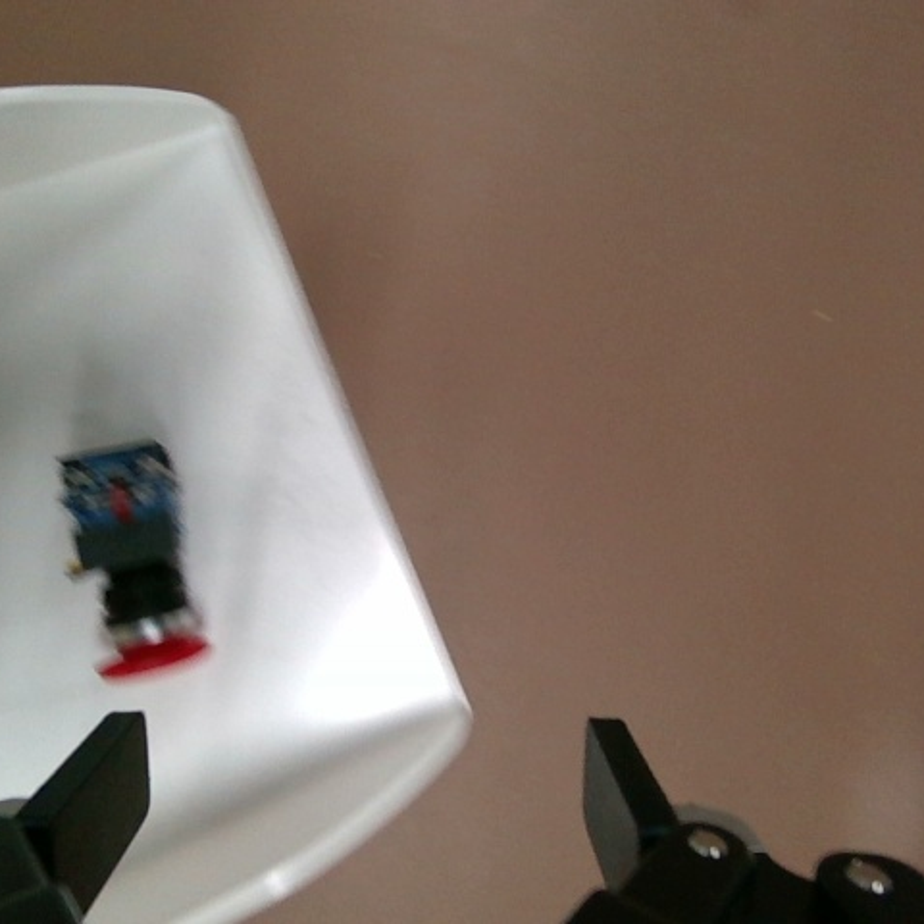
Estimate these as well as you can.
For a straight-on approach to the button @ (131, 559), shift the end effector 0.097 meters left and 0.011 meters up.
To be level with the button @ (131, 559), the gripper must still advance 0.117 meters.
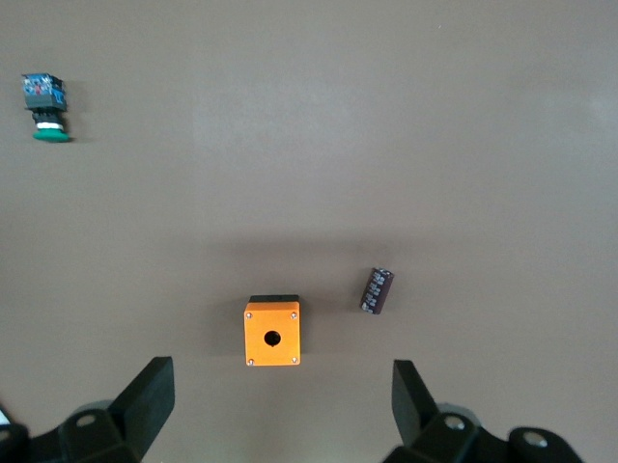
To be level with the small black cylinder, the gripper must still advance 0.355 meters.
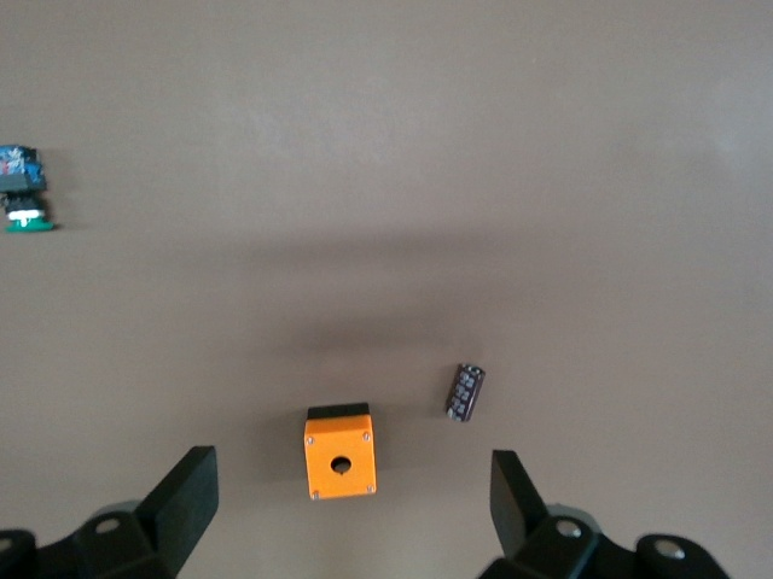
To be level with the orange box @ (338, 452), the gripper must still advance 0.315 meters.
